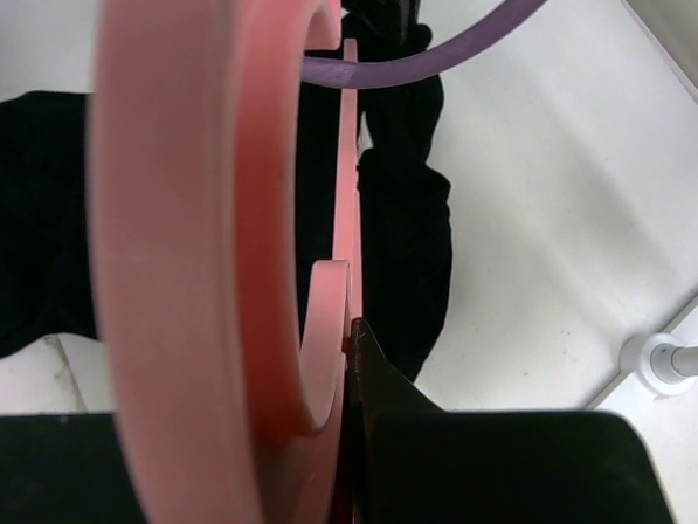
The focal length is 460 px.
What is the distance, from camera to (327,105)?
0.414m

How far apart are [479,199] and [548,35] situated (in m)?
0.227

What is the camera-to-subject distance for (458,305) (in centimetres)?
42.7

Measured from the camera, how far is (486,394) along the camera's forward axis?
40.8 cm

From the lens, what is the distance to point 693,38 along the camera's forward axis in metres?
0.517

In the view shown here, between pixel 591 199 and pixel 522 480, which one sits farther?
pixel 591 199

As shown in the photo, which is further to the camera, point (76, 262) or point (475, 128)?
point (475, 128)

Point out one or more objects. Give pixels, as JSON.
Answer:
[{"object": "hanger", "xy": [180, 219]}]

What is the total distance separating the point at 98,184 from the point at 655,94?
2.062 ft

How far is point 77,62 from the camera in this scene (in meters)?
0.462

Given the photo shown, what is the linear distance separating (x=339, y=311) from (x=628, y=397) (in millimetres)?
386

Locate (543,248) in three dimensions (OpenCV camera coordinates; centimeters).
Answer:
(19.1, -1.3, 45.0)

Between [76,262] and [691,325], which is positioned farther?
[691,325]

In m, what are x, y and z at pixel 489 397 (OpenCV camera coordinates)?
(0.125, 0.121, 0.408)

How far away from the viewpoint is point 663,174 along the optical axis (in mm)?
484

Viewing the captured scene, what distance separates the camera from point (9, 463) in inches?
1.27

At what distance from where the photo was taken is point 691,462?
1.336ft

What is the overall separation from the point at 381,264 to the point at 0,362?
326 mm
